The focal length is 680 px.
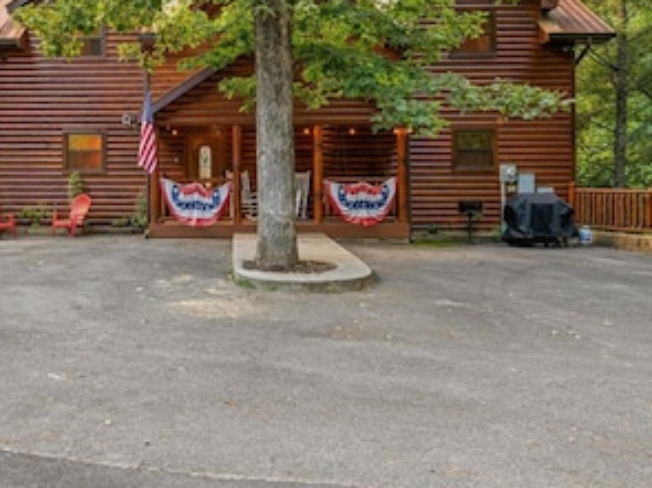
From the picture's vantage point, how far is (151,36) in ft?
43.0

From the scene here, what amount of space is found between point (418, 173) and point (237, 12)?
315 inches

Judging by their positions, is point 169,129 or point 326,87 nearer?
point 326,87

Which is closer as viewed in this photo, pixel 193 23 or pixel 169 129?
pixel 193 23

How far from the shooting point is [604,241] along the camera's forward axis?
15.3 meters

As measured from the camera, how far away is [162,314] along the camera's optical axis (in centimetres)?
672

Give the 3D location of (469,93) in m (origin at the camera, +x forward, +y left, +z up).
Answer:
(9.28, -1.83, 2.02)

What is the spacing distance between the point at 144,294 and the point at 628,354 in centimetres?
479

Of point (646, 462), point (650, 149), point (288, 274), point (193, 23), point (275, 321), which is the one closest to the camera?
point (646, 462)

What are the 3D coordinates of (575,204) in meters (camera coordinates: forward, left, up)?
(16.07, -5.31, 0.96)

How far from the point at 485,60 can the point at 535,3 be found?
64.4 inches

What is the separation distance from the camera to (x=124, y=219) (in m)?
15.3

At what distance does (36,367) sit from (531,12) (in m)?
14.5

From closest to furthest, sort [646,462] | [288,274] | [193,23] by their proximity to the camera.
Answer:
[646,462], [288,274], [193,23]

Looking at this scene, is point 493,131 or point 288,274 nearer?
point 288,274

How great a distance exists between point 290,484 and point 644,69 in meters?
16.9

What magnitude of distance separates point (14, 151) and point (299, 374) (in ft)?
41.1

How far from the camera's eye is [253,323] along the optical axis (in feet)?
21.5

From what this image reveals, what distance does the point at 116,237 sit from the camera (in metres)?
14.1

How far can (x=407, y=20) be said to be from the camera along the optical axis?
10130mm

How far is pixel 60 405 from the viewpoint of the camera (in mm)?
3964

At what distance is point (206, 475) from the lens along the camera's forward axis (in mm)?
3169

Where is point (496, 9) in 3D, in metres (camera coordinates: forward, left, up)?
(16.09, -3.80, 5.45)
